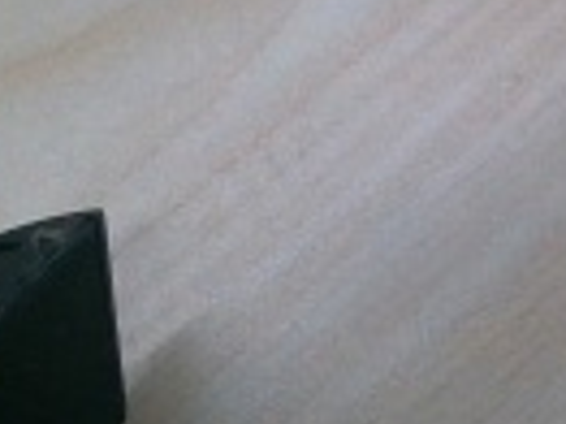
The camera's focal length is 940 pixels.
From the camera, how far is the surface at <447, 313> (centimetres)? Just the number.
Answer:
10.5
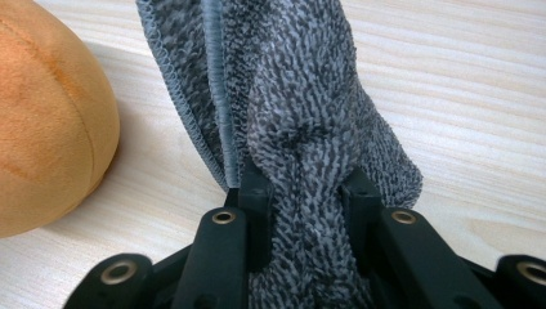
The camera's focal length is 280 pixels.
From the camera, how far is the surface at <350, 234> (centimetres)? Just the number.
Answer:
7.6
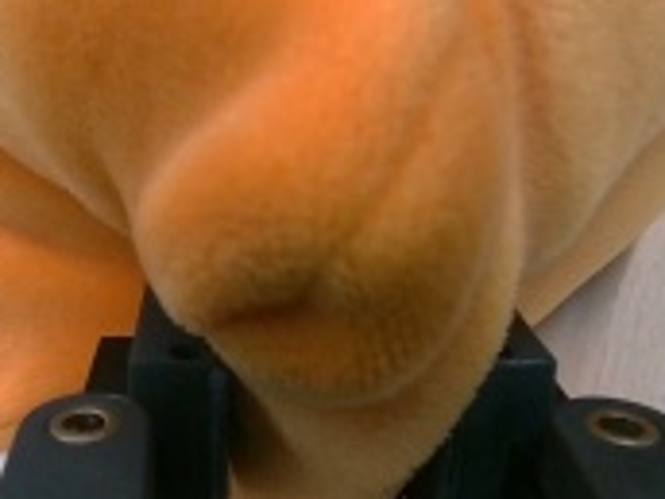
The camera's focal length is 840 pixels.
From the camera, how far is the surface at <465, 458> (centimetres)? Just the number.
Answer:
8.0
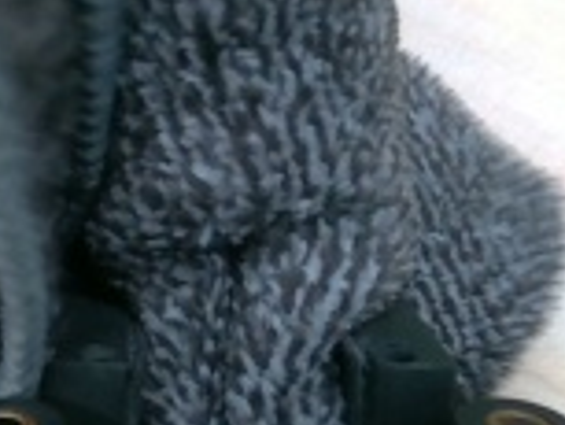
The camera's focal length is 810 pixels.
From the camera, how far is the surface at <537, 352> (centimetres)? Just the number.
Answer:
11.5
